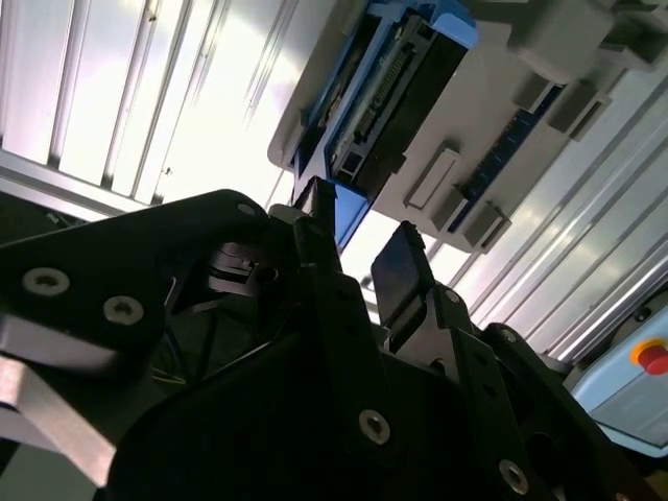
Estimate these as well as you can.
Prompt: depth check: the spot at (58, 114) beyond the spot at (402, 92)?
Response: yes

Prompt: Determine whether the spot at (182, 118) is located at a distance greater than 48 centimetres from the camera.
Response: no

Prompt: Find the depth of the spot at (648, 433). I need it in cm. Digits only.
Response: 50.5

Prompt: How far is the spot at (571, 37) from where the picture was taken? I need it in cm. Digits only.
Response: 15.8

Prompt: So which is further, the spot at (239, 411) or the spot at (293, 51)?
Response: spot at (293, 51)

Prompt: What is the distance between the spot at (58, 114) and the spot at (571, 37), measured point to point? I need it in cm. Digits only.
Response: 32.4

